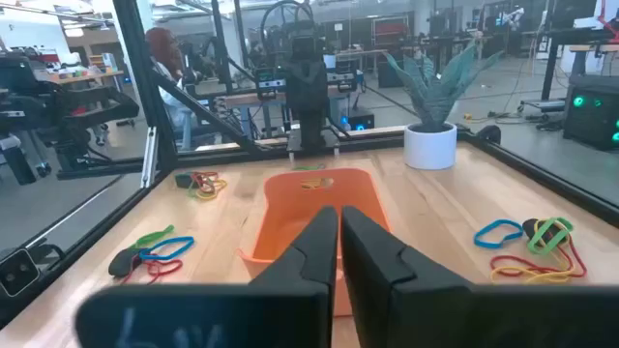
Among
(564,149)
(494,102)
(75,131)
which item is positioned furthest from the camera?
(494,102)

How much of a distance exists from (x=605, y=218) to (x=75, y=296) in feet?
2.152

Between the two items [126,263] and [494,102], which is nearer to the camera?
[126,263]

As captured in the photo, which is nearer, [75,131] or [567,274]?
[567,274]

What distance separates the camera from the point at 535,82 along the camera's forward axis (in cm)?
353.2

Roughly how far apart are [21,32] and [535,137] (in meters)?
5.423

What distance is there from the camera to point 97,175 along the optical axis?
77.1 centimetres

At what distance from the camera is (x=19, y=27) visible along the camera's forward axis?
3.339 m

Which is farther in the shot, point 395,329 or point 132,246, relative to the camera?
point 132,246

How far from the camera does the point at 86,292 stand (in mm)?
369

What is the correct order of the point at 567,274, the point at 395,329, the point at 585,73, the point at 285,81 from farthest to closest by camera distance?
the point at 585,73 → the point at 285,81 → the point at 567,274 → the point at 395,329

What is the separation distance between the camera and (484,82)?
156.76 inches

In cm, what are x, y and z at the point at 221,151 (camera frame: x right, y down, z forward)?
(-22.1, -5.6, 80.0)

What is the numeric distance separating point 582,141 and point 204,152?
11.090 feet

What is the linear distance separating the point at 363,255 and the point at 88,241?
534 mm

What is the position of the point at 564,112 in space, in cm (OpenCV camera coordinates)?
(250.3, -59.1, 303.7)

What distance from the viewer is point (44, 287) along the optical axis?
0.388 meters

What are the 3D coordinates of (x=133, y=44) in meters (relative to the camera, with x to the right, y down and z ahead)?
(-0.365, -0.269, 0.654)

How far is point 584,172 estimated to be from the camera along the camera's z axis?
2239mm

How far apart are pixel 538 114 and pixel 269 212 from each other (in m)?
3.899

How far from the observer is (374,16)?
3.522 meters

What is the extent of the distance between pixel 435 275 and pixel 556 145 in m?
3.528

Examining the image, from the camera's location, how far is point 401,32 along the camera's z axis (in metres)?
3.608
